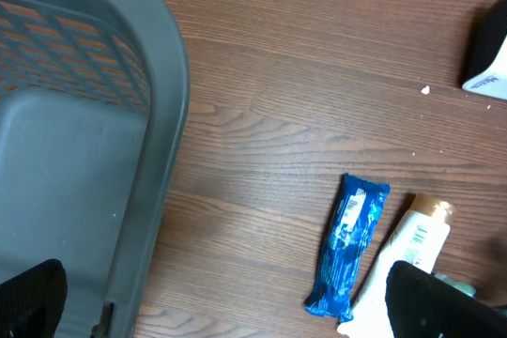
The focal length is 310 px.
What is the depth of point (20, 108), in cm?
41.0
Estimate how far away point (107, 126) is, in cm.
41.1
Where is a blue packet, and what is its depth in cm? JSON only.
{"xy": [363, 195], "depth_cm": 38.5}
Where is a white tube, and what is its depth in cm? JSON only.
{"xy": [413, 245], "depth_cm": 37.4}
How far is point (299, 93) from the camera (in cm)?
41.5
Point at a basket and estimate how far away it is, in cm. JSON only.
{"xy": [54, 76], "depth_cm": 33.2}
